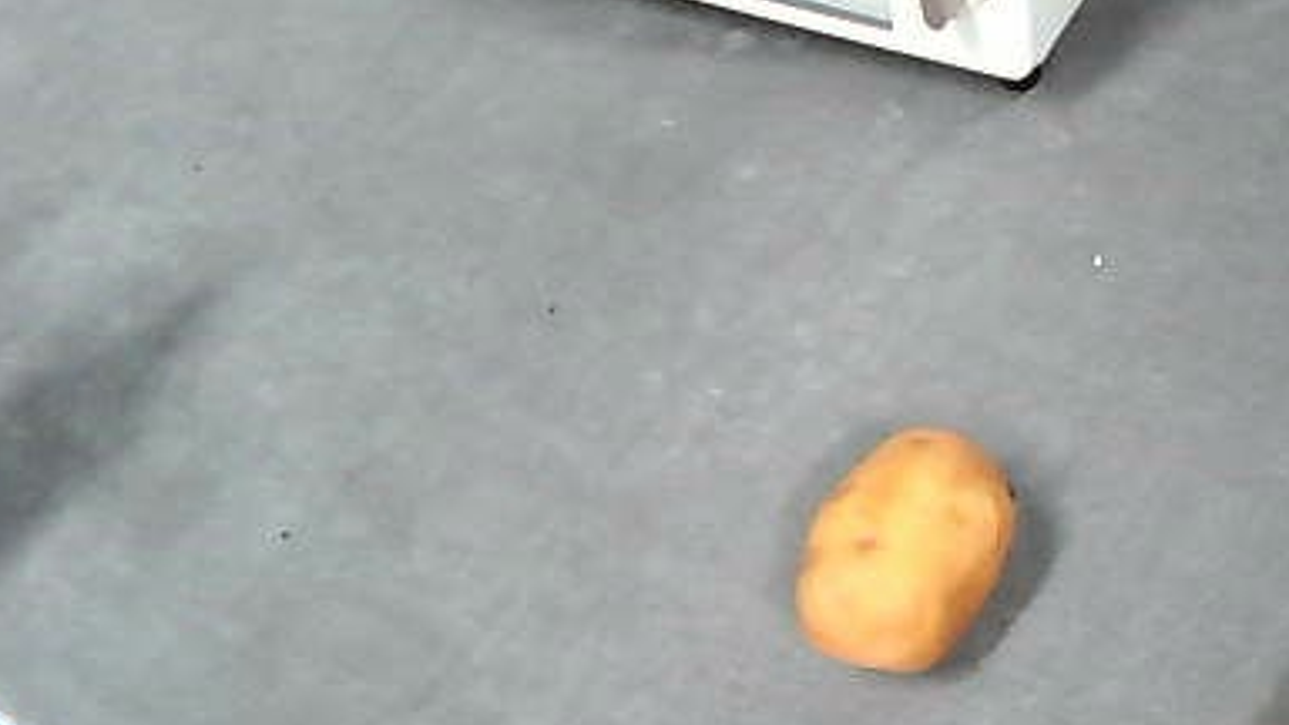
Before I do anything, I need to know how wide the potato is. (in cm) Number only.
6.1
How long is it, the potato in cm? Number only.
8.6
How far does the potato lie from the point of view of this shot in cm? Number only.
48.2
